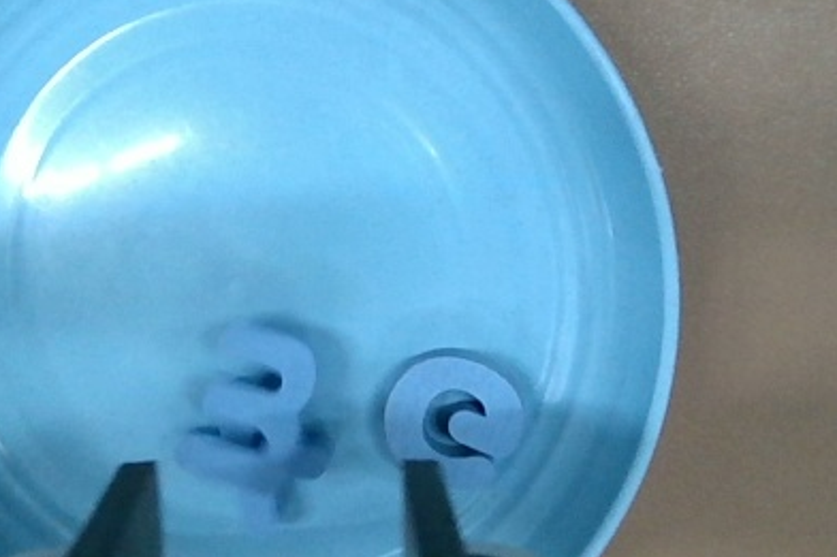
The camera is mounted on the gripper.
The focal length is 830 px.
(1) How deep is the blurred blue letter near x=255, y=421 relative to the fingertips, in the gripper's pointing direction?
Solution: About 0.036 m
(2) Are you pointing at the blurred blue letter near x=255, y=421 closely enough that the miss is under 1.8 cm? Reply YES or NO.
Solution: YES
